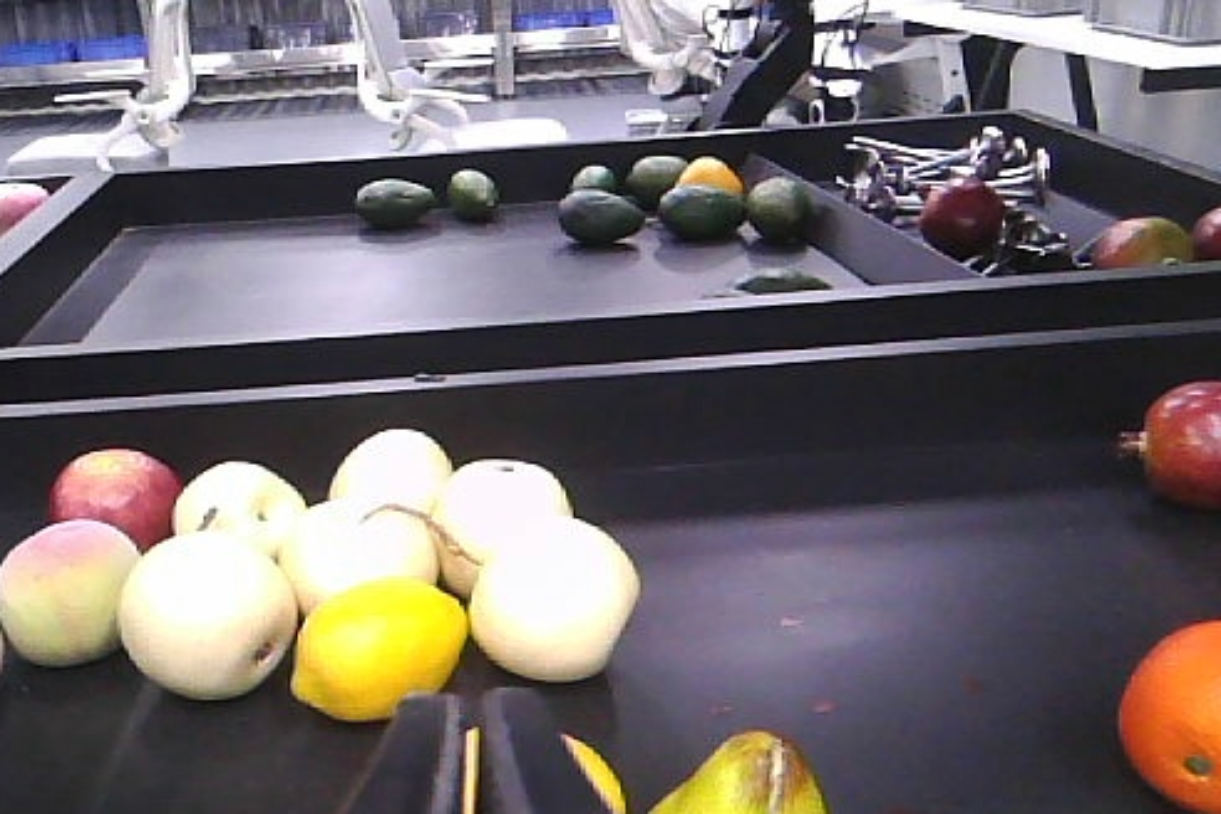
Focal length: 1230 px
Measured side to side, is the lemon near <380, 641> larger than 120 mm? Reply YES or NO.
NO
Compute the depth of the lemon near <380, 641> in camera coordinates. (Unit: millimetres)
about 575 mm
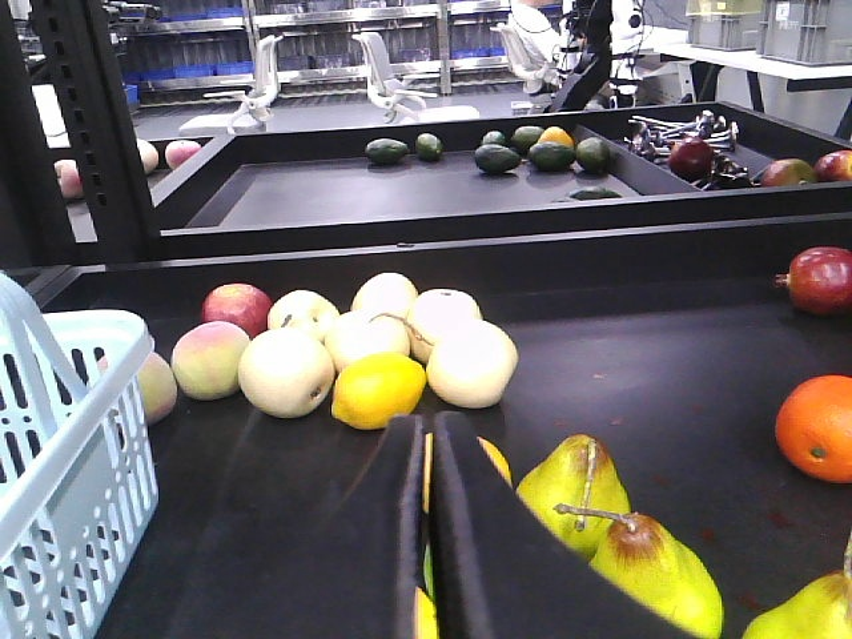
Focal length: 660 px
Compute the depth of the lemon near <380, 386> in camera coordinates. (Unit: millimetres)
about 575 mm
